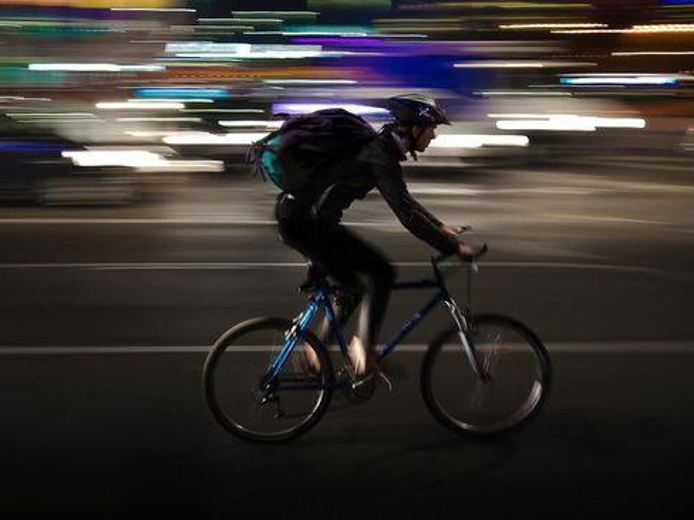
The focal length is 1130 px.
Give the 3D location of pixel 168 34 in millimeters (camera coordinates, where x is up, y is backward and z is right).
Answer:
(10938, -55129, -8657)

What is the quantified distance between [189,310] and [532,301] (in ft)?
8.94

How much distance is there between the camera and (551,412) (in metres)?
5.83

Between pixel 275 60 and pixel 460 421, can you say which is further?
pixel 275 60

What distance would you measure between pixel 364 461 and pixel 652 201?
13751mm

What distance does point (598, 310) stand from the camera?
8753mm

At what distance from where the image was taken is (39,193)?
637 inches

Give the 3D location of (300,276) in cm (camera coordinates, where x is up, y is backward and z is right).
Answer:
(-15, -1036, -42)

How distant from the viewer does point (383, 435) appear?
542 centimetres

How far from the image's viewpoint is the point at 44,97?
56.6ft

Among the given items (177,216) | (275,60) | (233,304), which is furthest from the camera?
(275,60)

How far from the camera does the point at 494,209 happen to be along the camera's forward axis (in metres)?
16.2

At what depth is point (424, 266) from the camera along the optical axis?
35.5ft

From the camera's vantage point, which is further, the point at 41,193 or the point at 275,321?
the point at 41,193

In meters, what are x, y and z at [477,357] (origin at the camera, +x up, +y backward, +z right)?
(-0.46, -5.37, 0.62)

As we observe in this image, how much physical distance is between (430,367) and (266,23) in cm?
6887

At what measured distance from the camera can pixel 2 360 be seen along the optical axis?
7.06 metres

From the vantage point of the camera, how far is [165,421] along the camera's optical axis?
5.68 meters

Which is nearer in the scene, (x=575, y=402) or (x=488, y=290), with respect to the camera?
(x=575, y=402)

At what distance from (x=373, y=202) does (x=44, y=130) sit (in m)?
4.96

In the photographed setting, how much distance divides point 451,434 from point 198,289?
15.1 feet

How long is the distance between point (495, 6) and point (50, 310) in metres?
42.1

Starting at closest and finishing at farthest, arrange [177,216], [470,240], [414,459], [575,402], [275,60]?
[414,459] → [575,402] → [470,240] → [177,216] → [275,60]
